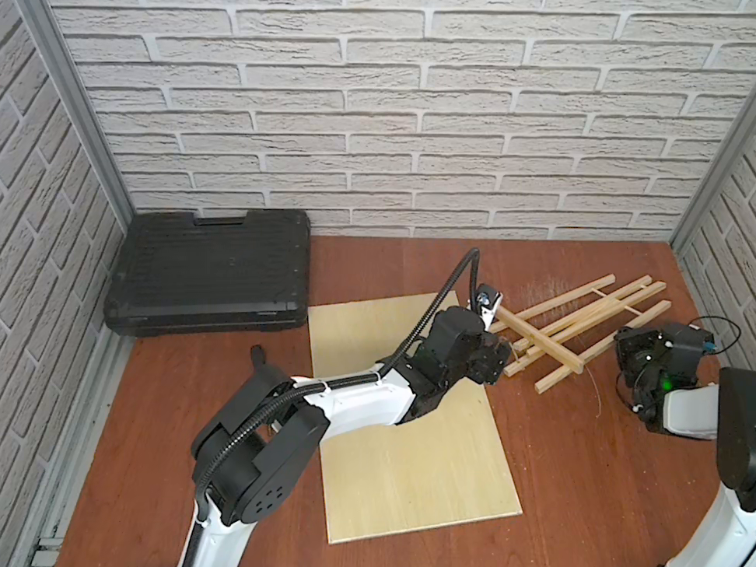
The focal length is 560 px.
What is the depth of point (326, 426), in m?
0.528
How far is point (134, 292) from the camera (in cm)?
106.3
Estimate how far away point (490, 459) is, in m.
0.919
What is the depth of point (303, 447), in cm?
51.5
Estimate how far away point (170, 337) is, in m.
1.072
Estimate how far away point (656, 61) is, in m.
0.953
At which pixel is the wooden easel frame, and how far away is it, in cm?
(573, 327), 104.8 cm
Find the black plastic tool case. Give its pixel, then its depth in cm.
(179, 274), 107.3 cm
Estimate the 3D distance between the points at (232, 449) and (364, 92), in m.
0.731
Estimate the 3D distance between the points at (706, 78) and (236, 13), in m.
0.801
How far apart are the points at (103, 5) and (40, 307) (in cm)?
48.9
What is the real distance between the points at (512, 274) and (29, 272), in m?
0.879
